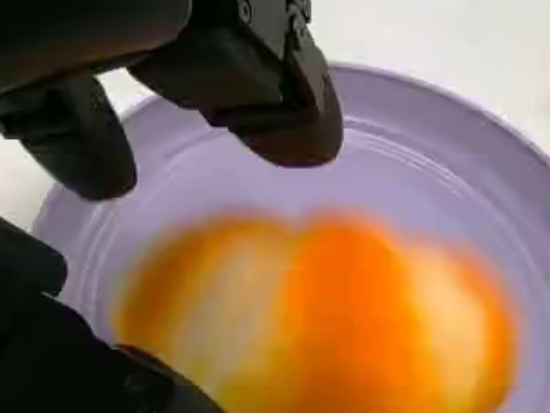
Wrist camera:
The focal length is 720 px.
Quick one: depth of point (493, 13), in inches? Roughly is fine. Roughly 14 inches.
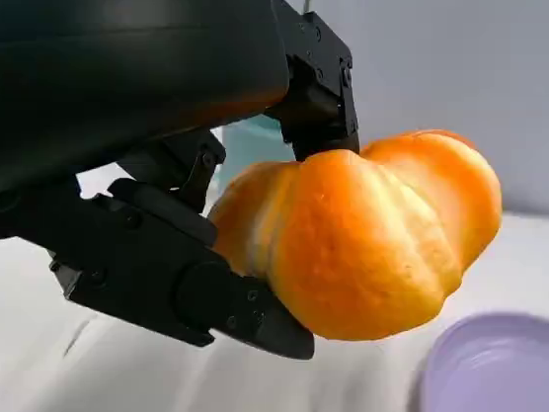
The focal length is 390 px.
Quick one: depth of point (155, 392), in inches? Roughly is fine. Roughly 8 inches.
